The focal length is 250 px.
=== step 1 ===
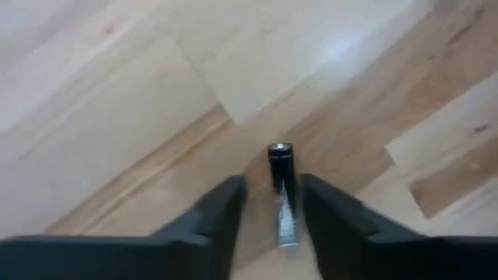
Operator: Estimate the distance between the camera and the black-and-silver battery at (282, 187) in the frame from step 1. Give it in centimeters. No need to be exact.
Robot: Around 10 centimeters.
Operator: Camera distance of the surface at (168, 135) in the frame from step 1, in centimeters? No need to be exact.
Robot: Around 9 centimeters.
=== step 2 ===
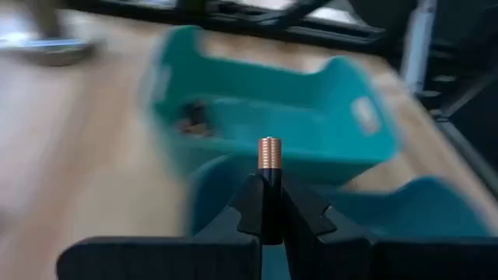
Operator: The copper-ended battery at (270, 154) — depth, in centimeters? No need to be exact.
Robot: Around 10 centimeters.
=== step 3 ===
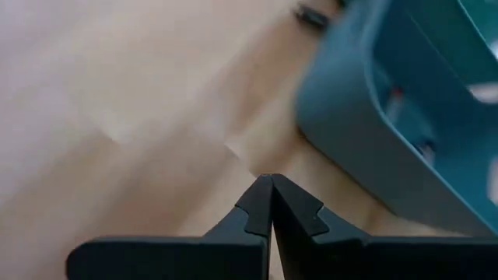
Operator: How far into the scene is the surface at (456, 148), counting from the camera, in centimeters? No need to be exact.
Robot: Around 25 centimeters.
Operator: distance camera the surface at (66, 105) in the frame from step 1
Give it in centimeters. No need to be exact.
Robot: Around 9 centimeters.
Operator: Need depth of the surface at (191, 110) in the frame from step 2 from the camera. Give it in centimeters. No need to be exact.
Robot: Around 28 centimeters.
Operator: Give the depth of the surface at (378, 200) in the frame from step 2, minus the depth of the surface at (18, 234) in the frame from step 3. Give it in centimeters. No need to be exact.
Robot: 9 centimeters.
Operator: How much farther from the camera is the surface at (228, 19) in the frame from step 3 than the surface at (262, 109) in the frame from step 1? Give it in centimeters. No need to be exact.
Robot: 10 centimeters.
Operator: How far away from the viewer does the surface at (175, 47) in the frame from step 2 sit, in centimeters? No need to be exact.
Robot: Around 23 centimeters.
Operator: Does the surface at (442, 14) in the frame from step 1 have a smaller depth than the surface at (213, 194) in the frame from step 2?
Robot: Yes.
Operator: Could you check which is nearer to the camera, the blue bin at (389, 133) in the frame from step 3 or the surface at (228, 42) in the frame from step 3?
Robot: The blue bin at (389, 133) in the frame from step 3.
